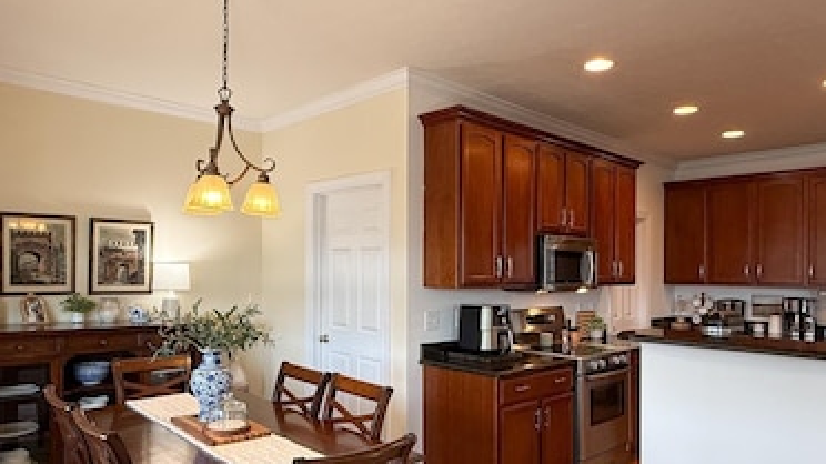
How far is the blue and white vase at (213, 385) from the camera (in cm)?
244.7
